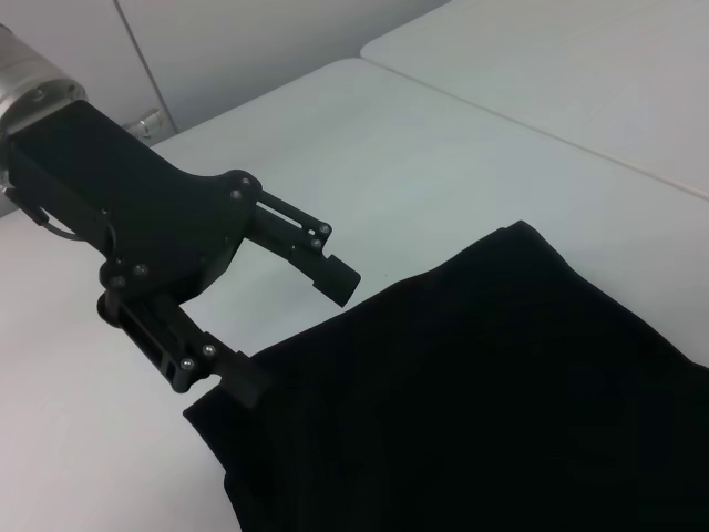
### How far into the scene is the shirt at x=476, y=410, counting from the camera?
A) 34.2 cm
B) 86.3 cm
C) 54.3 cm
A

### How far into the scene is the spot at x=144, y=20, counting from the camera?
A) 37.3 cm
B) 71.9 cm
B

### How far into the scene is the spot at x=316, y=296, counting from the camera?
A) 238.3 cm
B) 44.2 cm
C) 77.5 cm
D) 135.9 cm
B

### How far into the scene is the spot at x=528, y=180, counting from the camera?
A) 145.8 cm
B) 48.5 cm
C) 84.1 cm
B

### How far into the scene is the spot at x=269, y=81, counting from the camera?
A) 121.7 cm
B) 81.1 cm
B

### How far into the scene is the spot at x=543, y=239, counting from the camera?
A) 13.1 cm
B) 23.6 cm
C) 77.4 cm
D) 42.8 cm
D

### distance from the shirt at x=476, y=410 to the spot at x=121, y=403?
A) 40.6 cm
B) 21.6 cm
B

### distance from the spot at x=543, y=239 to the spot at x=144, y=20?
A) 26.3 cm
B) 100.5 cm
C) 51.4 cm
C

